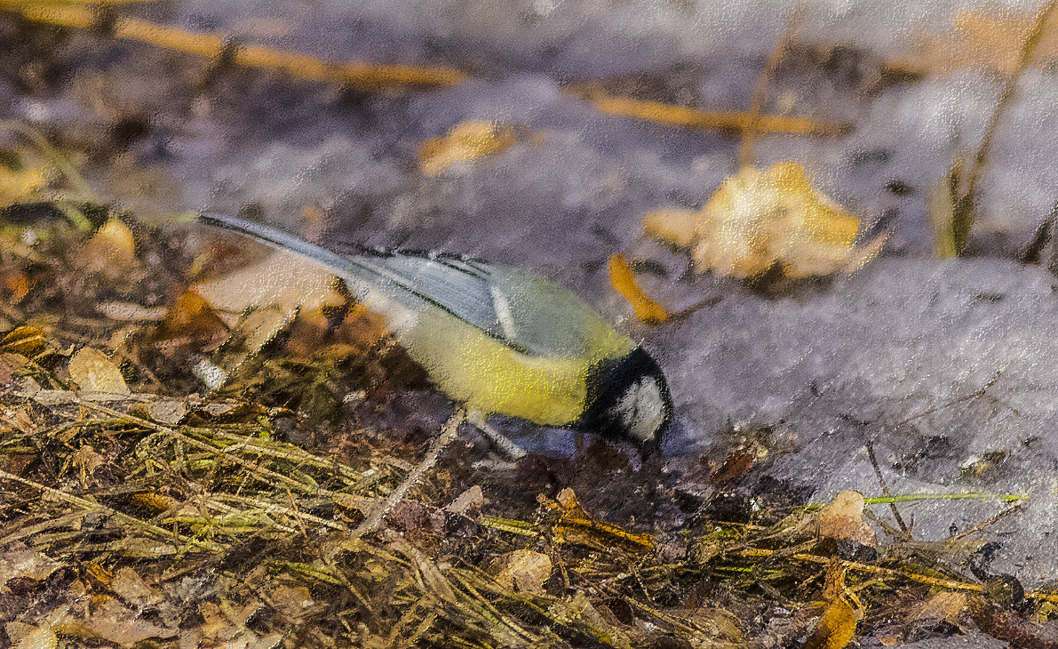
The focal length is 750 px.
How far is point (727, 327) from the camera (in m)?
0.194
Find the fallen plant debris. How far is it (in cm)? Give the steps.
Location: (766, 228)
Edges: (643, 221), (885, 234)
Span in the image = √((885 − 643)² + (234 − 221)²) = 242 px
True span ≈ 6.2 cm
Depth = focal length × true span / span in the image = 750 × 6.2 / 242 = 19.2 cm
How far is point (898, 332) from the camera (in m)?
0.193
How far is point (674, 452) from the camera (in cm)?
19.9
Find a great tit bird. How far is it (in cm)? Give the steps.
Location: (500, 338)
Edges: (202, 214), (669, 417)
Span in the image = √((669 − 202)² + (417 − 214)²) = 509 px
True span ≈ 13.2 cm
Depth = focal length × true span / span in the image = 750 × 13.2 / 509 = 19.4 cm
